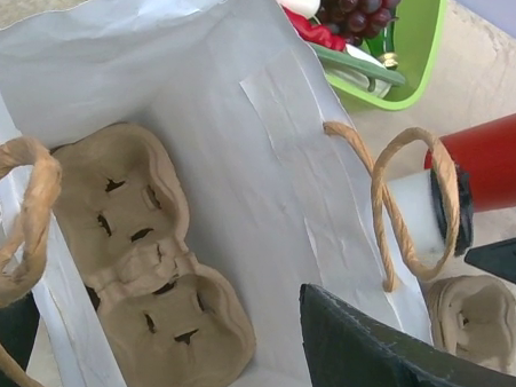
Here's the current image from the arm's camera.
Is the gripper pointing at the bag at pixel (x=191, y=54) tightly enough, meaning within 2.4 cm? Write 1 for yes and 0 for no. 1
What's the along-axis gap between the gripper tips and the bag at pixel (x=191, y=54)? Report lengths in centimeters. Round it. 14 cm.
